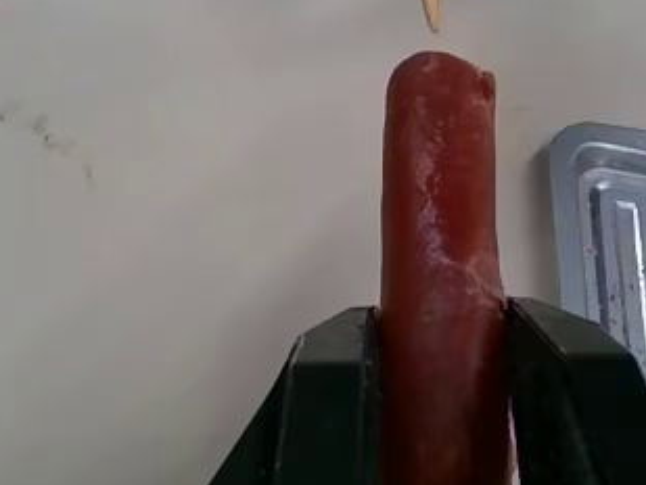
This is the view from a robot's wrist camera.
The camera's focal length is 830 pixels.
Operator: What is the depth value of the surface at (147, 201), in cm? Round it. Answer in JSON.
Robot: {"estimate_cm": 22}
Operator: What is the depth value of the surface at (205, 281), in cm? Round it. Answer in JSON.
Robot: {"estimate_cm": 21}
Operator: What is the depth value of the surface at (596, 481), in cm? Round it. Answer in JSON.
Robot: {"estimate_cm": 6}
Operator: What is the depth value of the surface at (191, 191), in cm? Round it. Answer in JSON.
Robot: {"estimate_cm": 23}
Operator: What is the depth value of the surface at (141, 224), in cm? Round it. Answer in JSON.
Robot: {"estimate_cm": 22}
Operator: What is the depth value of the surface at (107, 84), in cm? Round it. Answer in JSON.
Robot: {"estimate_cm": 24}
